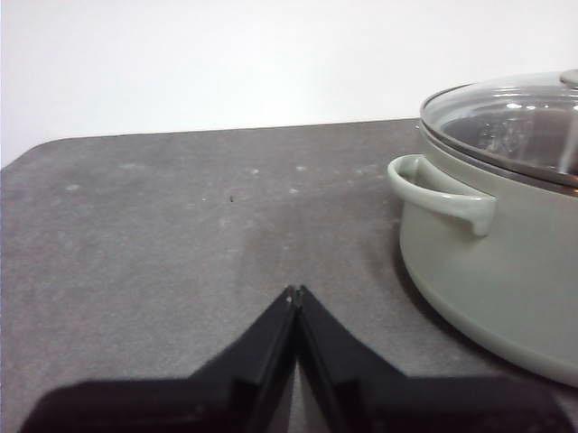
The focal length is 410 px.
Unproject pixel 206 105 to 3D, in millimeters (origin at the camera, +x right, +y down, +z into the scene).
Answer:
(-159, -198, 732)

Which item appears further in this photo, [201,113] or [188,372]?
[201,113]

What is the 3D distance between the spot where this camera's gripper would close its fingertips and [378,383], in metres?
0.07

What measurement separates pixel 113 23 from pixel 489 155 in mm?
649

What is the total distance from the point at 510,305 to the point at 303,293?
0.550 feet

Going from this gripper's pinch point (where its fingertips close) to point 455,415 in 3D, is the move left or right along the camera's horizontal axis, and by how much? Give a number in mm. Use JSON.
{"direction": "right", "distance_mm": 19}

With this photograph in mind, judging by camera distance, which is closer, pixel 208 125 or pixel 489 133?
pixel 489 133

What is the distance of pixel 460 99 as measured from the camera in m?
0.35

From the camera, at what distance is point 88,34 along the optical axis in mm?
662

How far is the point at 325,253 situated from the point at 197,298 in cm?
12.7

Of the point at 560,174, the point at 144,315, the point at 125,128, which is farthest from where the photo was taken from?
the point at 125,128

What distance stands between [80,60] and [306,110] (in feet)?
1.26

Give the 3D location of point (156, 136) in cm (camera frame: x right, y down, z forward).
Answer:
(-24.5, -14.2, 72.4)

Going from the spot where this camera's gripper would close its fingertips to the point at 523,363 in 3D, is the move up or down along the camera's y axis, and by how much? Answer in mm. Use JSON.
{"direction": "down", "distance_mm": 58}

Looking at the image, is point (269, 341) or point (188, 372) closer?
point (269, 341)

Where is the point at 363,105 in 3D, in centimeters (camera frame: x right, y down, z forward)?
(12.5, -20.7, 75.8)

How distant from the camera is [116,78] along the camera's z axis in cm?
69.6

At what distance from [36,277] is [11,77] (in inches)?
18.86

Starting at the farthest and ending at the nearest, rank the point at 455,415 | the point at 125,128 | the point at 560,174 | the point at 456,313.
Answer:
the point at 125,128 → the point at 456,313 → the point at 560,174 → the point at 455,415

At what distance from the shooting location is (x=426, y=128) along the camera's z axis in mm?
281

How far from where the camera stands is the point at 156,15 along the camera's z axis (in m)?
0.66

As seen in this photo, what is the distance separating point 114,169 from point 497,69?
26.63 inches

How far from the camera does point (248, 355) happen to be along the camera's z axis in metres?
0.09

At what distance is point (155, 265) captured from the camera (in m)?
0.39

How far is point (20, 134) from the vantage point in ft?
2.37

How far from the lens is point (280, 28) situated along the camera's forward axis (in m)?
0.68

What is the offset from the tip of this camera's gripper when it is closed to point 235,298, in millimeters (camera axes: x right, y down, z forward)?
(-52, 38, 219)
